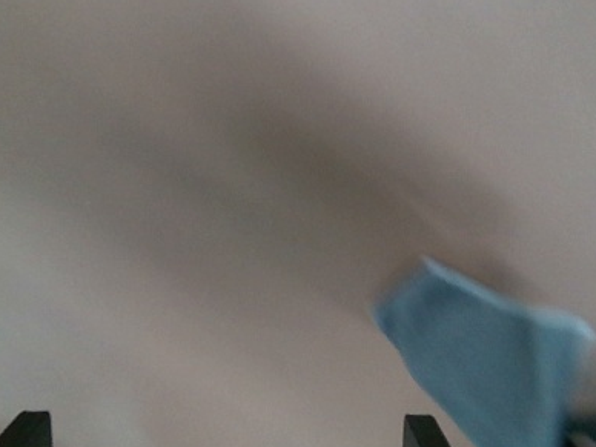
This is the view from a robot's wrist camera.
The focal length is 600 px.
[request] How far off is the spot at pixel <154, 200> from whoever took this picture (cm)? Return JSON.
[reply] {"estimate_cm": 50.4}
[request] Is the spot at pixel <487, 13> less than 90 cm from the camera? Return JSON.
[reply] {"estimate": true}
[request] How far do you reckon the spot at pixel <154, 200> is from the spot at pixel <487, 13> (cm)? Return JSON.
[reply] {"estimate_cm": 30.0}
[request] the spot at pixel <13, 277> vs the spot at pixel <363, 63>, which is further away
Return JSON.
[reply] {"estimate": "spot at pixel <13, 277>"}
[request] Give the 3D distance separating the spot at pixel <527, 446> and the spot at pixel <543, 229>. I need it in cm. Return JSON.
[reply] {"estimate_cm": 17.4}
